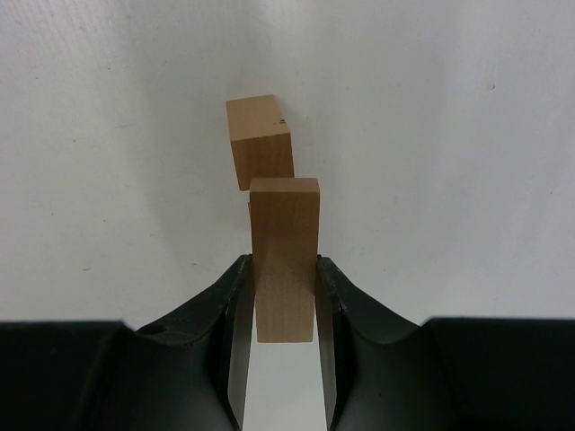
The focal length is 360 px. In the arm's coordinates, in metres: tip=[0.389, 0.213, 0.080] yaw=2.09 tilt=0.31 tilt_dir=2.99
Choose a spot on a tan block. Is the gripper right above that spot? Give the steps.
Tan block: pixel (285, 216)
Spot straight below the gripper: (284, 263)
Error right in the picture ≈ -0.001 m
Error up in the picture ≈ 0.029 m
Picture right, in the arm's axes = (cos(yaw), sin(yaw)) = (cos(2.09), sin(2.09)) = (-0.496, 0.868)
Picture up, in the arm's axes = (-sin(yaw), cos(yaw)) = (-0.868, -0.496)
Move = error right · picture right + error up · picture up = -0.001 · (-0.496, 0.868) + 0.029 · (-0.868, -0.496) = (-0.025, -0.015) m
New position = tip + move = (0.389, 0.213) + (-0.025, -0.015) = (0.364, 0.198) m
Length of the move = √((-0.025)² + (-0.015)²) = 0.029 m
Lined up (within 0.02 m)? 0.029 ≥ 0.02, so no
